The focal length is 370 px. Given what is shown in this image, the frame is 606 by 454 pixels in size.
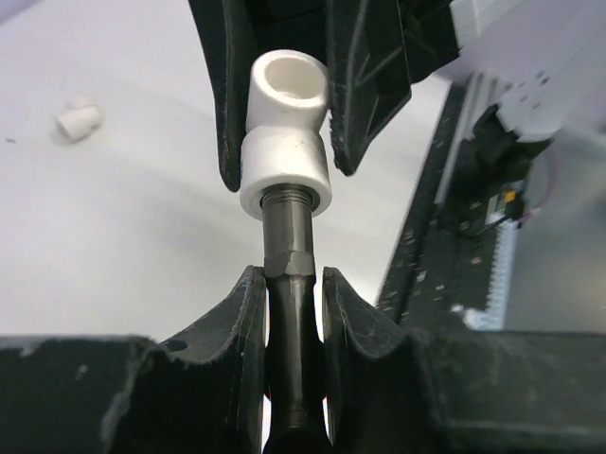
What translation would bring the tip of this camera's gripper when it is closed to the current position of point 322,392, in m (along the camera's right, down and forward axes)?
(0.009, 0.032, -0.036)

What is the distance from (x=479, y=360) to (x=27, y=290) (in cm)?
49.1

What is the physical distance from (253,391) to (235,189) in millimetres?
90

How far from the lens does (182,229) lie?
470mm

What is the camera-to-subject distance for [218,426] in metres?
0.062

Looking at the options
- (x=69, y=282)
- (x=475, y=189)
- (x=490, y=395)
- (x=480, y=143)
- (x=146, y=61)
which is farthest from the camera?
(x=146, y=61)

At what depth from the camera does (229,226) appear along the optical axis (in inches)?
19.09

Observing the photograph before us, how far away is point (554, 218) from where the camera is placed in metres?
0.596

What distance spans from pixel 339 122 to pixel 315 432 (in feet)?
0.344

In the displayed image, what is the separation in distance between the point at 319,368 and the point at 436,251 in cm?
44.5

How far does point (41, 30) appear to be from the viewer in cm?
59.4

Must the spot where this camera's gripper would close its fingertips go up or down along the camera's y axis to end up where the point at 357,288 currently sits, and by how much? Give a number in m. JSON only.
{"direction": "down", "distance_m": 0.058}

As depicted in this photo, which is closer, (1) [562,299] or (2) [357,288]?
(2) [357,288]

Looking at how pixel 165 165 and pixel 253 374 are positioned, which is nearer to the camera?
pixel 253 374

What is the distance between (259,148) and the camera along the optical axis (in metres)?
0.151

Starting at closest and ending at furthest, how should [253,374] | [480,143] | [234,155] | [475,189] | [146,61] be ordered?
[253,374] → [234,155] → [480,143] → [475,189] → [146,61]

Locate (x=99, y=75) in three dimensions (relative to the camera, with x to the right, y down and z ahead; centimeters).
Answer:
(-31.7, -23.9, 57.1)

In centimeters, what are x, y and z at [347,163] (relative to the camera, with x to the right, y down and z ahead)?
(1.7, -2.5, 14.2)

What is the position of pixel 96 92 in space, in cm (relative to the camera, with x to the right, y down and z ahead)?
(-31.3, -20.6, 55.3)

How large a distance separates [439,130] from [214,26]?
569 millimetres

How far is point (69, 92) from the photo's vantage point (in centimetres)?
54.4

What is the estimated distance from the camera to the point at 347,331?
8.2 centimetres

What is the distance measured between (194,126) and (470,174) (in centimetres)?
41.9

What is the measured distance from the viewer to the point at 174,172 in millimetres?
509

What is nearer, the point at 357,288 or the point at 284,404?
the point at 284,404

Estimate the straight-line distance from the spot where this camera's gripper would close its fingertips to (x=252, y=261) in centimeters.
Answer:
32.5

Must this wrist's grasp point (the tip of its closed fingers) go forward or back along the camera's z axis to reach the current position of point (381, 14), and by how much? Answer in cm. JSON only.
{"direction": "forward", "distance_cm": 1.9}
